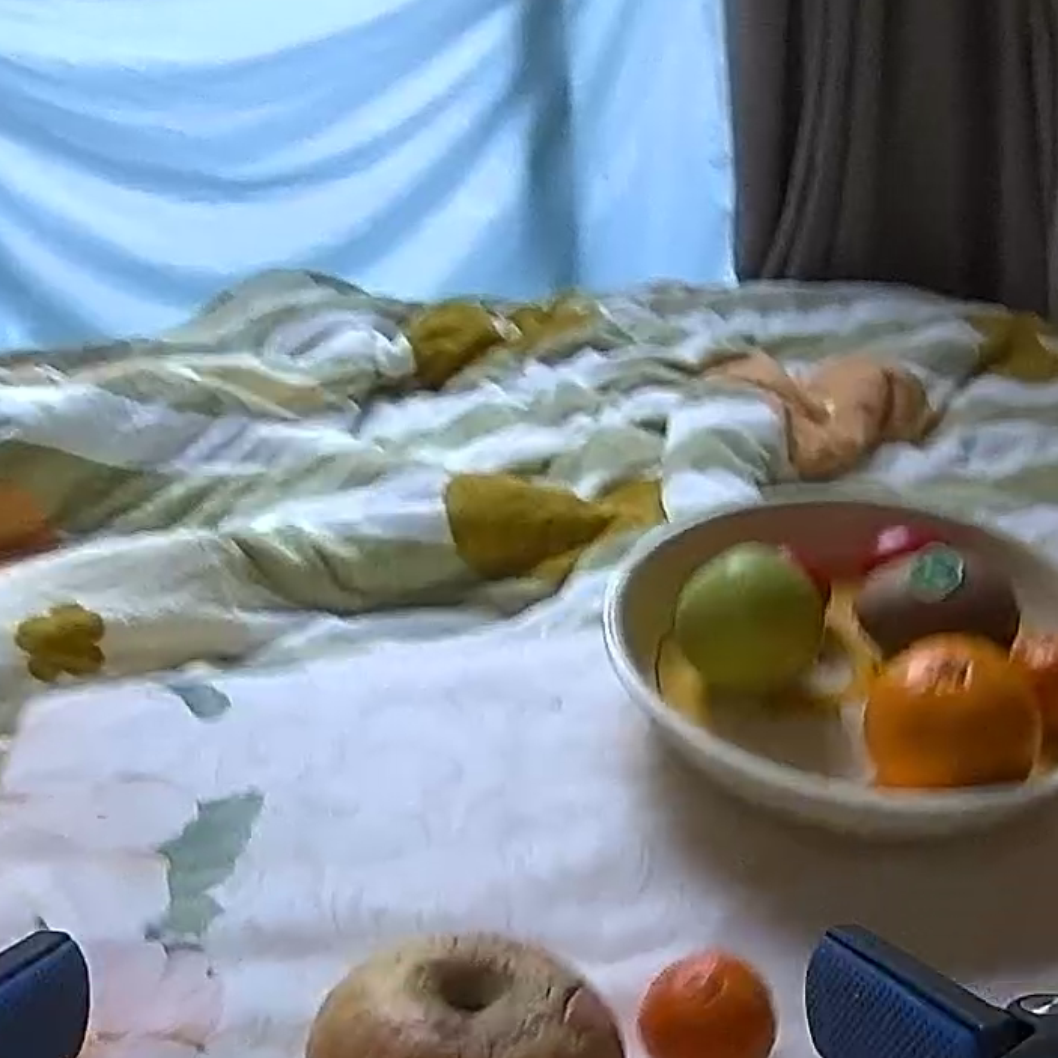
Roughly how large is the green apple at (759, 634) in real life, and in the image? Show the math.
Physical size ≈ 5.1 cm
Opposite edges: (708, 561), (794, 683)
Size in the image = √((794 - 708)² + (683 - 561)²) = 149 px
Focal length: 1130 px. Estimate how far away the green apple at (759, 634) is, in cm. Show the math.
Distance from the camera = focal length · physical size / size in the image = 1130 · 5.1 / 149 = 38.7 cm
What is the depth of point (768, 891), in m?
0.327
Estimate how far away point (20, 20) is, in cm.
125.9
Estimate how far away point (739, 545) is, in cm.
45.1
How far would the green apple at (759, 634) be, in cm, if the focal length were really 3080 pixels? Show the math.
Distance from the camera = focal length · physical size / size in the image = 3080 · 5.1 / 149 = 105.4 cm
